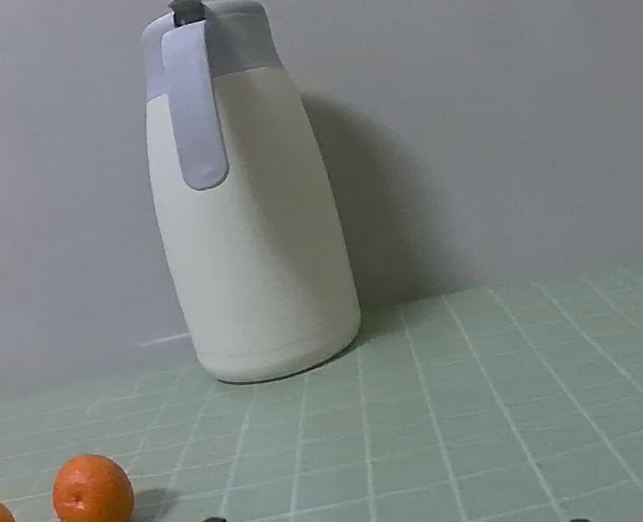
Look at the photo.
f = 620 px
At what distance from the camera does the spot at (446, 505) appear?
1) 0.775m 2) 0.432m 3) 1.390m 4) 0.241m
4)
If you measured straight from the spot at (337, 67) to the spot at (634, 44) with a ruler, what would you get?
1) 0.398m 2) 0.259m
2)
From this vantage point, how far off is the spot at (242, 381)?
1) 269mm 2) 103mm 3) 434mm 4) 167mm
3)
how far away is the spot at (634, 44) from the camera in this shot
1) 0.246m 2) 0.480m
2)
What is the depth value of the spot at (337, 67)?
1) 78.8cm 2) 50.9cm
2)
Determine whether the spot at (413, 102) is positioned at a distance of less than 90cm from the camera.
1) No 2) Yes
2)
